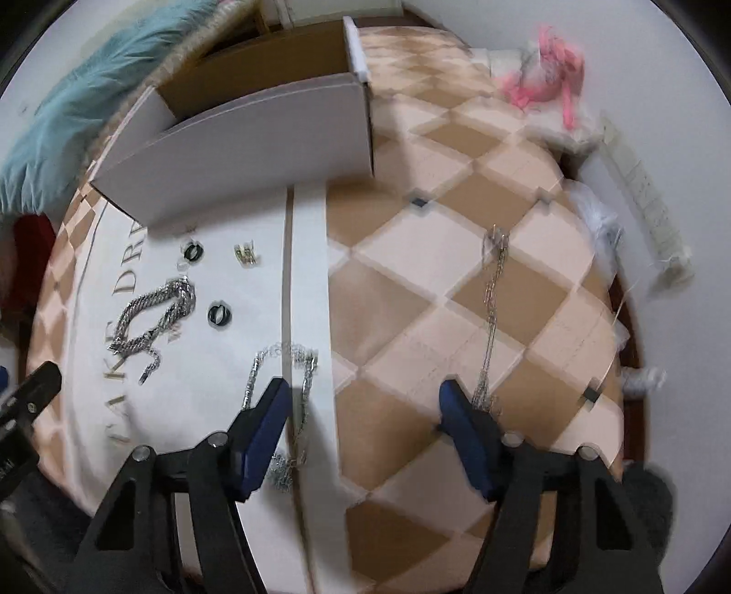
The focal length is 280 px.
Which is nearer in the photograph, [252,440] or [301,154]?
[252,440]

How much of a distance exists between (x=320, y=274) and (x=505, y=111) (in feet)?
0.680

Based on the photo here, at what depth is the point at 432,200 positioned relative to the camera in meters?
0.149

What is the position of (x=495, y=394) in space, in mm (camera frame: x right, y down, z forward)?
(62, 39, 119)

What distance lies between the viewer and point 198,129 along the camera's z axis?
0.330ft

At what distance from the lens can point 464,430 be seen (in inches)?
3.36

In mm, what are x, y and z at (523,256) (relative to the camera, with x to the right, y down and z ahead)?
(88, -30, 135)

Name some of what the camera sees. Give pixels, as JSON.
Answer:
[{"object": "thin silver necklace", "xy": [309, 364]}]

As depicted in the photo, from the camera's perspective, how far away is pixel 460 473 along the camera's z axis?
0.363 feet

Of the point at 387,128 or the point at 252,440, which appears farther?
the point at 387,128

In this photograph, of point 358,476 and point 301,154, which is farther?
point 301,154

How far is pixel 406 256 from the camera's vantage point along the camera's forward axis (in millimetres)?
141

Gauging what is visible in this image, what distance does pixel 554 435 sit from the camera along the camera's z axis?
0.109 meters

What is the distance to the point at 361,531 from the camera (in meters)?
0.106

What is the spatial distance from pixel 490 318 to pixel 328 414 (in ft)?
0.296

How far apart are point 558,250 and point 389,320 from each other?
0.110 meters

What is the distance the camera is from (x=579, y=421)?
109 mm

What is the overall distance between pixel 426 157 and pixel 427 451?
0.553 ft
